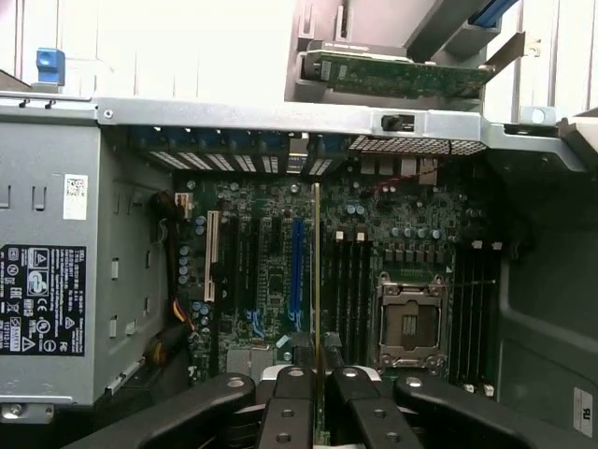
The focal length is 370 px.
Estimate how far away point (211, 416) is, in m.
0.088
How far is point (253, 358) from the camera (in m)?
0.360
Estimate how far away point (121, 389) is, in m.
0.243
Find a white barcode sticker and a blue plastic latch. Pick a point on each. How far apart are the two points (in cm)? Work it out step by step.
White barcode sticker: pixel (76, 182), depth: about 21.3 cm
Blue plastic latch: pixel (50, 61), depth: about 21.3 cm
Offset in the image plane: about 7.3 cm
Depth offset = 21.3 - 21.3 = 0.0 cm
Total distance = sqrt(offset in the image plane^2 + depth offset^2) = sqrt(7.3^2 + 0.0^2) = 7.3 cm
